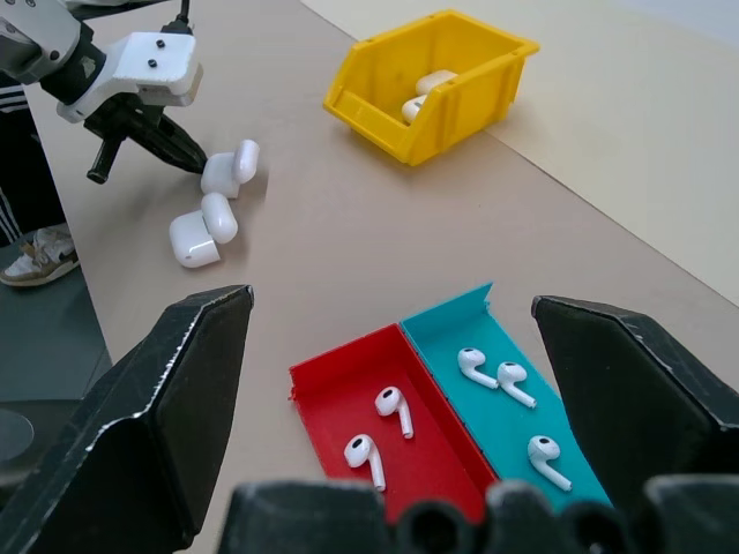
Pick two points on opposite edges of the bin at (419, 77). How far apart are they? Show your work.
Actual span ≈ 15.9 cm
Opposite edges: (355, 45), (502, 118)
Apparent span = √((502 - 355)² + (118 - 45)²) = 164 px
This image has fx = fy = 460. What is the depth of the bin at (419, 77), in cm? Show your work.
Distance from the camera = focal length × actual span / apparent span = 460 × 15.9 / 164 = 44.6 cm
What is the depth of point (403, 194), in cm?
39.6
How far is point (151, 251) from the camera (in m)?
0.359
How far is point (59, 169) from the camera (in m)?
0.432
